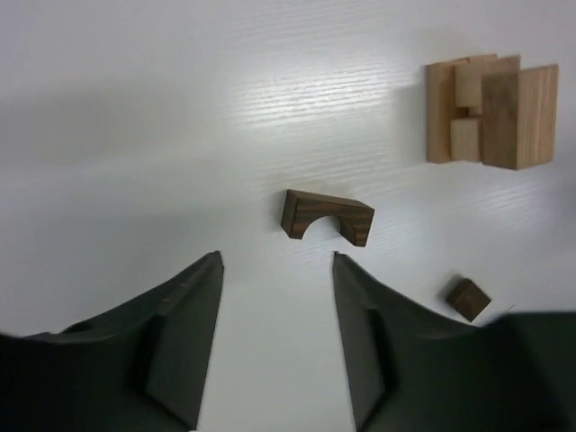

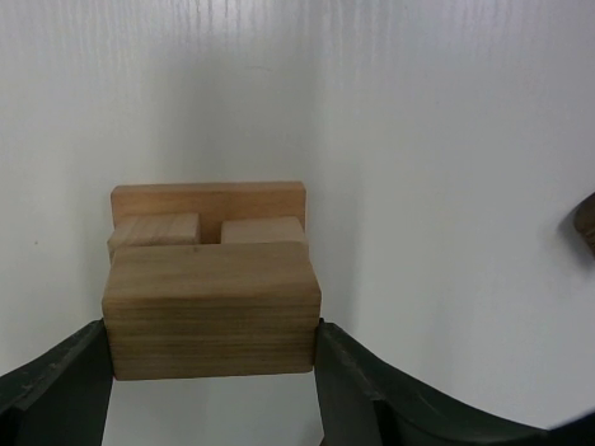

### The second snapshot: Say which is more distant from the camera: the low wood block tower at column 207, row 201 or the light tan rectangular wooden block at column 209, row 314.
the low wood block tower

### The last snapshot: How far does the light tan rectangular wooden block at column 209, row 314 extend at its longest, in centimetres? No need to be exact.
6 centimetres

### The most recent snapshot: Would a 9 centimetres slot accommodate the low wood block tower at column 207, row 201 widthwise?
yes

